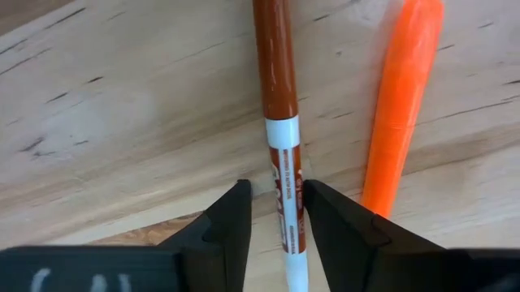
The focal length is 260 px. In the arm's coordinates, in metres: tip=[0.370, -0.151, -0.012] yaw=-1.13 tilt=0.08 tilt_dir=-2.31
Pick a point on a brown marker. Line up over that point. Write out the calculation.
Brown marker: pixel (279, 122)
Going straight down, the gripper lands at: (286, 193)
Error right in the picture ≈ -0.005 m
Error up in the picture ≈ 0.037 m
Picture right, in the arm's axes = (cos(yaw), sin(yaw)) = (cos(-1.13), sin(-1.13)) = (0.427, -0.904)
Picture up, in the arm's axes = (-sin(yaw), cos(yaw)) = (0.904, 0.427)
Move = error right × picture right + error up × picture up = -0.005 × (0.427, -0.904) + 0.037 × (0.904, 0.427) = (0.031, 0.020) m
Goal = tip + move = (0.370, -0.151) + (0.031, 0.020) = (0.401, -0.131) m
Length of the move = √(0.031² + 0.020²) = 0.037 m
Lined up to begin with (within 0.02 m)? 0.037 ≥ 0.02, so no
